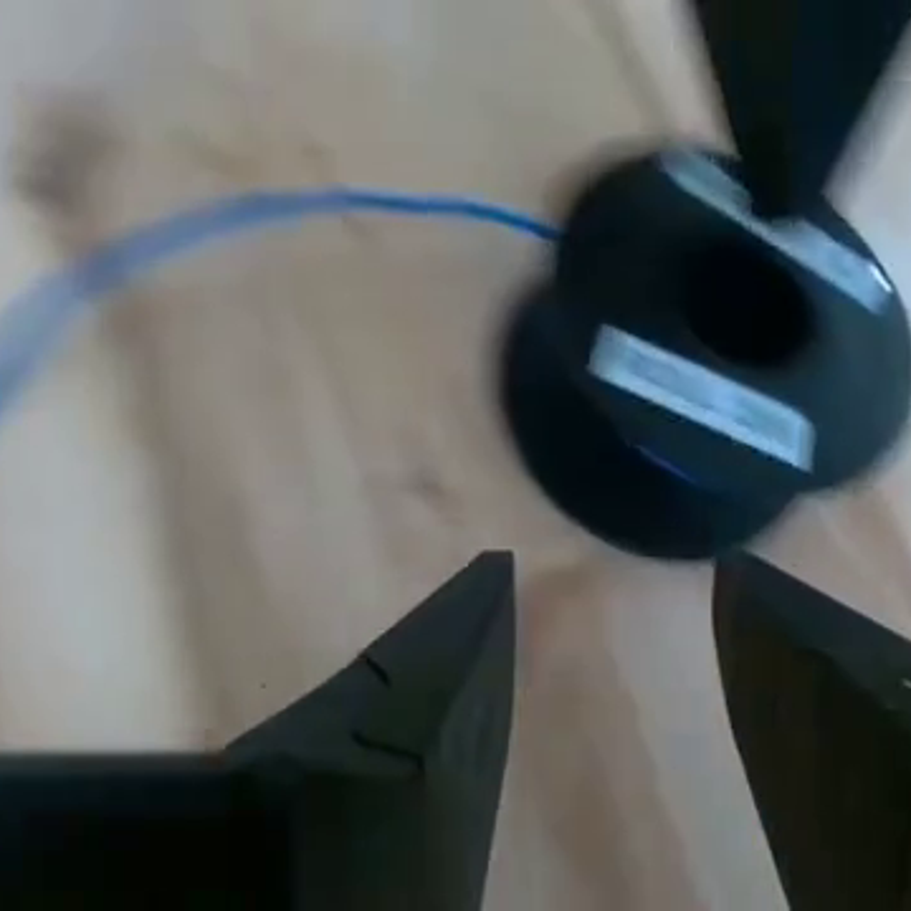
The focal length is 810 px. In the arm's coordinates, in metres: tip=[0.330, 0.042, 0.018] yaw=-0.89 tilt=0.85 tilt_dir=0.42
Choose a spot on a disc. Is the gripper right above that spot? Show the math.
Disc: pixel (714, 342)
Where the gripper would land: (565, 631)
Offset right in the picture: about 0.013 m
Offset up in the picture: about 0.036 m
Picture right, in the arm's axes = (cos(yaw), sin(yaw)) = (cos(-0.89), sin(-0.89)) = (0.629, -0.777)
Picture up, in the arm's axes = (-sin(yaw), cos(yaw)) = (0.777, 0.629)
Move = offset right * picture right + offset up * picture up = 0.013 * (0.629, -0.777) + 0.036 * (0.777, 0.629) = (0.036, 0.013) m
Target = tip + move = (0.330, 0.042) + (0.036, 0.013) = (0.366, 0.055) m
Length of the move = sqrt(0.036^2 + 0.013^2) = 0.038 m
Lined up (within 0.02 m)? 0.038 >= 0.02, so no
